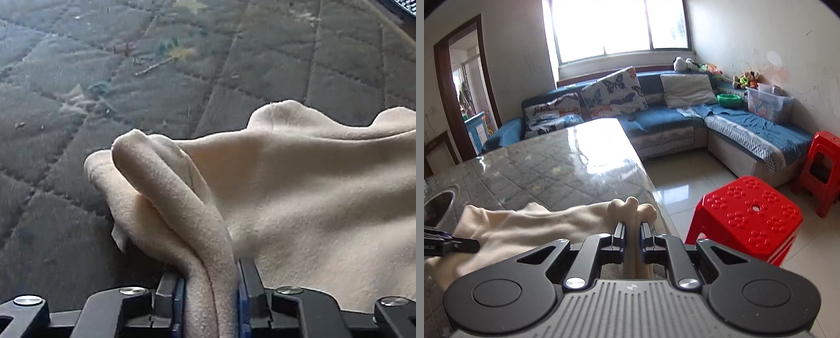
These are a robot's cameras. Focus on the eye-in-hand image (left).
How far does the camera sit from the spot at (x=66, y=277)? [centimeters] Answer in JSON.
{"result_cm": 17.9}
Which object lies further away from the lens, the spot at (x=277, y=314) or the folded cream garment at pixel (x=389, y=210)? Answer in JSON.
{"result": "folded cream garment at pixel (x=389, y=210)"}
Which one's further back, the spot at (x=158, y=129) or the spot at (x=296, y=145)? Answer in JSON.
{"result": "spot at (x=158, y=129)"}
